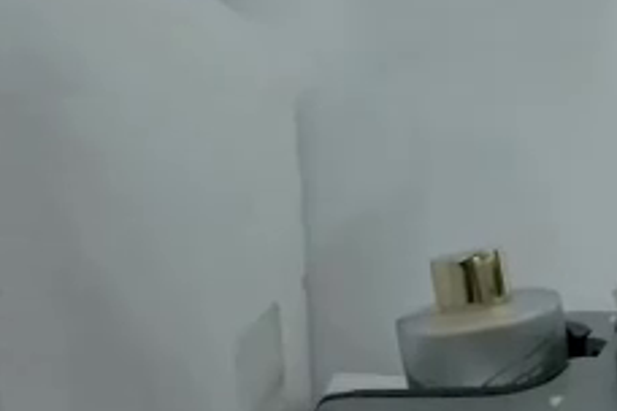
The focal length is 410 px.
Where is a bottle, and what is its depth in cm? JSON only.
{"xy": [477, 323], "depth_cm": 13.7}
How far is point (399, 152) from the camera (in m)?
0.261
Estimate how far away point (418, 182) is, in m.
0.263
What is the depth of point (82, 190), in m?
0.097
